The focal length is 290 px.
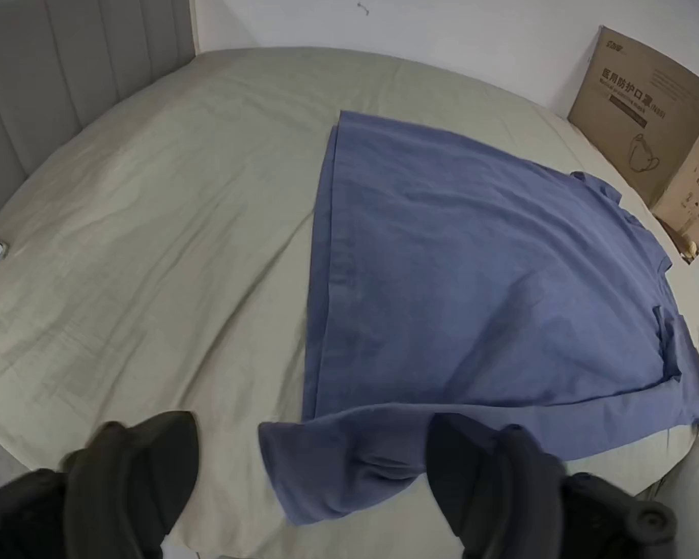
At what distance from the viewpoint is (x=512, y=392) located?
17.2 centimetres

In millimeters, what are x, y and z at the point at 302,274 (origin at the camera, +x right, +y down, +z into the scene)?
(-34, -4, 211)

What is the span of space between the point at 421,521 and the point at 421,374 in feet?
0.300

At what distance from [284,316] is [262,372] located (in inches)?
1.62

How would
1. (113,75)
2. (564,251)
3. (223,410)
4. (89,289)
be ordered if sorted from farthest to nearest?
(113,75), (564,251), (89,289), (223,410)

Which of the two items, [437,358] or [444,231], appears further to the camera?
[444,231]

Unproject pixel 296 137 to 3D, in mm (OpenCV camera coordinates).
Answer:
(-63, -181, 334)

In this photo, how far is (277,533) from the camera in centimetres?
11.2

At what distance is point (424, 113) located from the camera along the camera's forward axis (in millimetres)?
455

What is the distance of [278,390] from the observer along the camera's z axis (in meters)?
0.160

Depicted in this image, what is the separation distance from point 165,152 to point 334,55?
700 mm

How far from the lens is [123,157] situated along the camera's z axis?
283 millimetres

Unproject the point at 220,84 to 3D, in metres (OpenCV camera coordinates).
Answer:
(-0.250, -0.406, 0.466)

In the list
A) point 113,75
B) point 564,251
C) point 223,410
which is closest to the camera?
point 223,410

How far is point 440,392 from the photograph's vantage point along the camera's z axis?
0.169 metres

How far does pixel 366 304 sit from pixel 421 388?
0.218 ft

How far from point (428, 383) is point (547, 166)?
499mm

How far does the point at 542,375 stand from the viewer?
0.181 m

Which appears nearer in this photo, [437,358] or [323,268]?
[437,358]

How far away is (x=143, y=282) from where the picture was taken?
18.4cm

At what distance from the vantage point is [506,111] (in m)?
0.613

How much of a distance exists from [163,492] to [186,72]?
886 millimetres

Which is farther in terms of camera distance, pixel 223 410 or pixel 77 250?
pixel 77 250
